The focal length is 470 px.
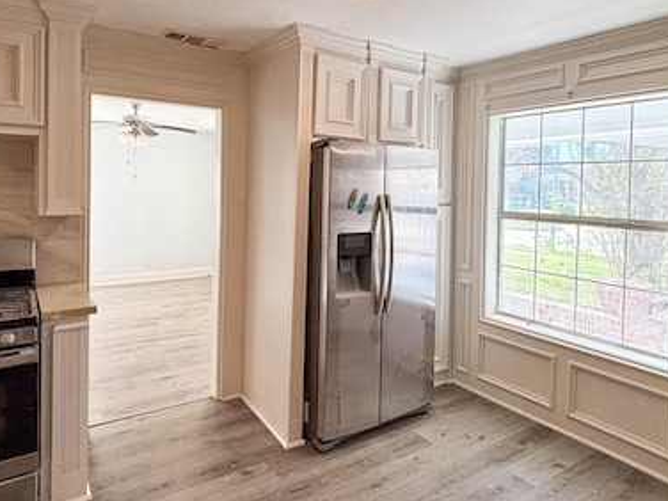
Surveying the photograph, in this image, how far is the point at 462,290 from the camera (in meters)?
3.75

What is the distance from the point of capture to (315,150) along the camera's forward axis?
2.71 m

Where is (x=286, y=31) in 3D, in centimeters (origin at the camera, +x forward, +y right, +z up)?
(262, -28, 131)

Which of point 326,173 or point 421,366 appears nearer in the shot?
point 326,173

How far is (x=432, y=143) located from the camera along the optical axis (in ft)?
11.2

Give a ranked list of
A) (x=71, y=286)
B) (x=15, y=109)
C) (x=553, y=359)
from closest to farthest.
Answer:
1. (x=15, y=109)
2. (x=71, y=286)
3. (x=553, y=359)

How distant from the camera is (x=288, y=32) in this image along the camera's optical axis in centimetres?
262

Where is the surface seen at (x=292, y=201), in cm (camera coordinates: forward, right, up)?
(277, -25, 31)

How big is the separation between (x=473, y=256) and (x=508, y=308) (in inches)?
17.6

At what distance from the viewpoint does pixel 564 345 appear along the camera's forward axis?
10.2 feet

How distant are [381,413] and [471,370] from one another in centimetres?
101

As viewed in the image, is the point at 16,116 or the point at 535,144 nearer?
the point at 16,116

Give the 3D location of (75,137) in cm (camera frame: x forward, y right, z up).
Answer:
(238, -137, 61)

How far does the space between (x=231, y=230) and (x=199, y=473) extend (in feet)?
4.91

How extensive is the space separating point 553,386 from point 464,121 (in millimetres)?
1947

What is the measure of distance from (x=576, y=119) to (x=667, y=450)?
195cm

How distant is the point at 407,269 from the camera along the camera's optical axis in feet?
10.0

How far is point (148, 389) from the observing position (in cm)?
362

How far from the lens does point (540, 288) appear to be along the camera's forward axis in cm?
338

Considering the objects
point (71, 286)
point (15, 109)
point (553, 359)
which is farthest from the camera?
point (553, 359)

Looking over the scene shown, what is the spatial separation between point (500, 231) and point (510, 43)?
4.46ft

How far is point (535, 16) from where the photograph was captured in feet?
7.95

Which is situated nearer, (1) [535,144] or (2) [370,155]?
(2) [370,155]
